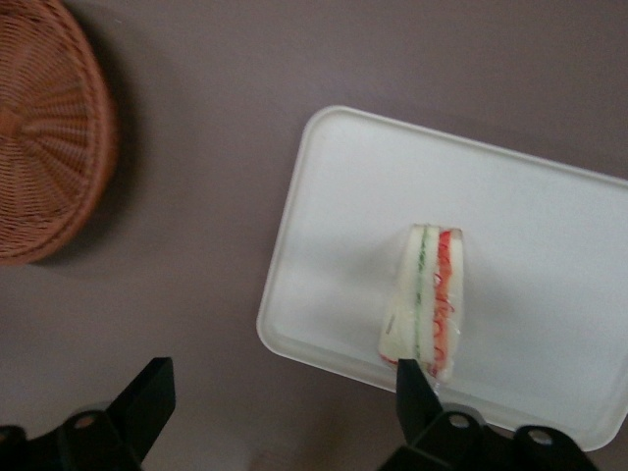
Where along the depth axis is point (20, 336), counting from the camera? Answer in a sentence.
The distance from the camera to point (20, 336) is 47.3 centimetres.
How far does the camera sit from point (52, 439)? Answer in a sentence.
Measured from the camera, point (52, 439) is 10.1 centimetres away.
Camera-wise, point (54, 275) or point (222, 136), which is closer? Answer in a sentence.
Between point (222, 136) and point (54, 275), the nearer to the camera turns out to be point (222, 136).
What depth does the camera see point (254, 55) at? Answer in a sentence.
In camera coordinates, point (254, 55) has a depth of 36.7 centimetres.
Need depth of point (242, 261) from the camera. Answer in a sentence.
The camera depth at point (242, 261) is 40.9 centimetres.
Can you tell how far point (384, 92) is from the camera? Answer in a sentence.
The range from the camera to point (384, 92) is 35.5 centimetres.
